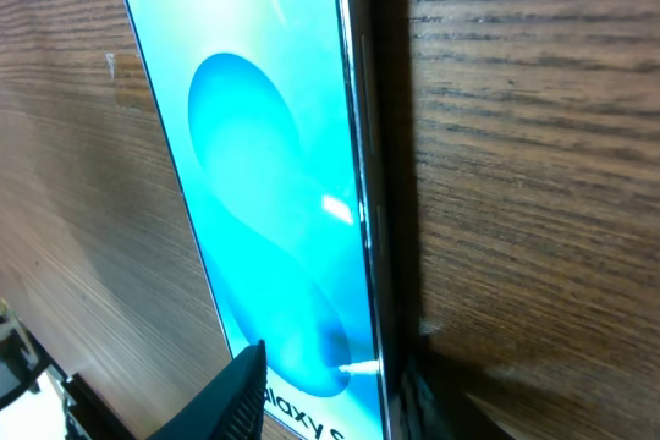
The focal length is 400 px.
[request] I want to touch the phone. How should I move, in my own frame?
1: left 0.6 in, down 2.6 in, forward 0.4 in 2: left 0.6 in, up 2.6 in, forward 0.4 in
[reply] 2
